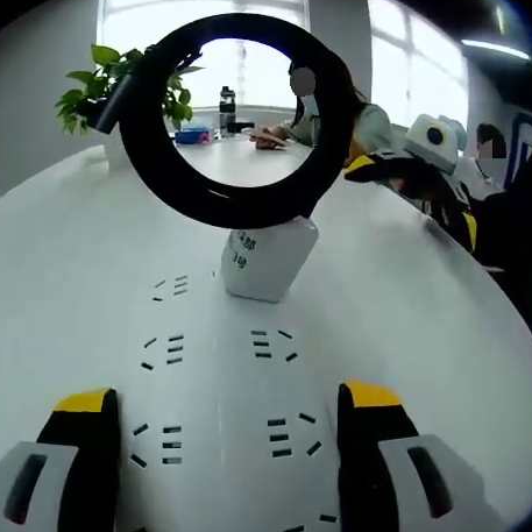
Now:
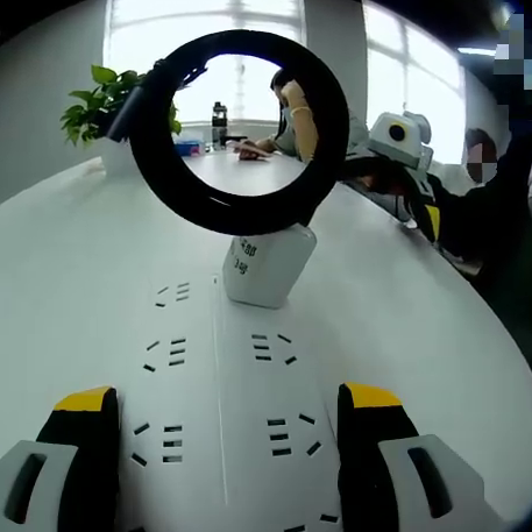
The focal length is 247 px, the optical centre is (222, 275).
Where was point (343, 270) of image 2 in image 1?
[422, 300]
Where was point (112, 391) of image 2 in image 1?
on the gripper
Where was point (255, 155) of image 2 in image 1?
[273, 144]
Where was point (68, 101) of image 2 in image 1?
[64, 86]
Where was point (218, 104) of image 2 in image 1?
[226, 88]
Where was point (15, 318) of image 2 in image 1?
[28, 390]
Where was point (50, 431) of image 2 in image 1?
on the gripper
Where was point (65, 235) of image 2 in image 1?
[73, 249]
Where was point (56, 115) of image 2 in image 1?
[48, 104]
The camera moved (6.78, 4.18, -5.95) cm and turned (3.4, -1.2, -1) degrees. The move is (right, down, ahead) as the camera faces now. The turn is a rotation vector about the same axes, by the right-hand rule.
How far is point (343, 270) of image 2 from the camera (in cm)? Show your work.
Same point in image 1: (422, 300)
Lens distortion: too large to triangulate
Depth by eye ≈ 22.9 cm
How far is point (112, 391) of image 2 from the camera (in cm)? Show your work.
Same point in image 1: it moves with the camera, so can't triangulate
Depth by eye ≈ 9.9 cm
